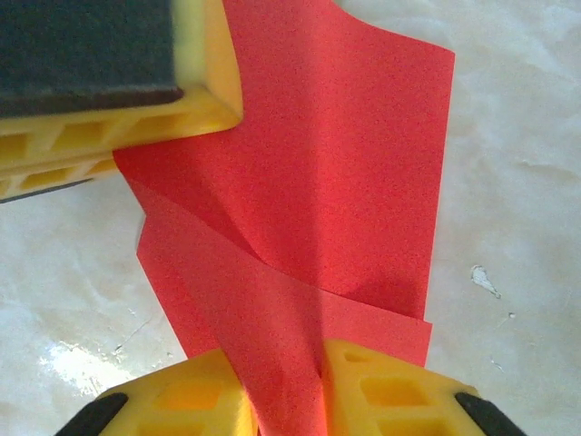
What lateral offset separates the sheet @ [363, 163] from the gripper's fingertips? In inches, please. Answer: right: 1.0 in
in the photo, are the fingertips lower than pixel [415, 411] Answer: no
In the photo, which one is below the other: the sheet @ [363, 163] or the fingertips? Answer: the fingertips
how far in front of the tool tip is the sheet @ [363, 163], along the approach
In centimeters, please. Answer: roughly 5.1 cm
